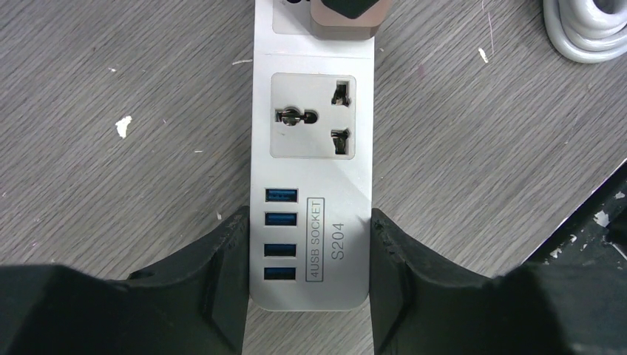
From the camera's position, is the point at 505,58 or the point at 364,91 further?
the point at 505,58

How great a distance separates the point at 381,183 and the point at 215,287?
0.326 ft

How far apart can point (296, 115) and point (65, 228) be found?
0.124 metres

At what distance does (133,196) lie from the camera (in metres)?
0.153

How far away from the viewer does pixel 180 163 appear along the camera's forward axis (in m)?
0.154

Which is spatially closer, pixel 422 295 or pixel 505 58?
pixel 422 295

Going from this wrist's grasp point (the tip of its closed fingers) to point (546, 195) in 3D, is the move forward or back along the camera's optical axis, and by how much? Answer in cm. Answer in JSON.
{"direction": "forward", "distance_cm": 1.9}

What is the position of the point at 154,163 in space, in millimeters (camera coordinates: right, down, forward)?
(-76, -8, 153)

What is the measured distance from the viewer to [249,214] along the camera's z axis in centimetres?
13.3

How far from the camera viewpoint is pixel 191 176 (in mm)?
155

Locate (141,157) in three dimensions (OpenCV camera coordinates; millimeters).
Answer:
(-83, -11, 153)

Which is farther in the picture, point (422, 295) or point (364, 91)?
point (364, 91)

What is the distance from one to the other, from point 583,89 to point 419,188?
0.104 metres

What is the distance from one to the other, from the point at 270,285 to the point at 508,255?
127 mm

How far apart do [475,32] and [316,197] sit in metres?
0.124

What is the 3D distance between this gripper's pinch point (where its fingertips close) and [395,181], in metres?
0.049

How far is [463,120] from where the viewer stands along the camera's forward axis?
164 mm

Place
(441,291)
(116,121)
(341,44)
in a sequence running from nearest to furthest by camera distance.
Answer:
(441,291), (341,44), (116,121)

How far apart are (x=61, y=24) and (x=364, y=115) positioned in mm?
149

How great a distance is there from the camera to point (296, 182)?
125 millimetres

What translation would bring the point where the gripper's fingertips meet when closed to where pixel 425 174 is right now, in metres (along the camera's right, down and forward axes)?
(0.060, -0.020, 0.014)

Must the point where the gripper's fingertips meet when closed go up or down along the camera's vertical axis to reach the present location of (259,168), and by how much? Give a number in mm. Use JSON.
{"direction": "up", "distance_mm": 22}

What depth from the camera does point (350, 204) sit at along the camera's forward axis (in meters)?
0.126

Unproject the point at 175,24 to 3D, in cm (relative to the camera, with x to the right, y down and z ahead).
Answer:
(-6.6, -7.5, 15.3)

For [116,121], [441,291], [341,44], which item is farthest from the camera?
[116,121]

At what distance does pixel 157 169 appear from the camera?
0.504ft

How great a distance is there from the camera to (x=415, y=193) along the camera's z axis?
16.3 centimetres
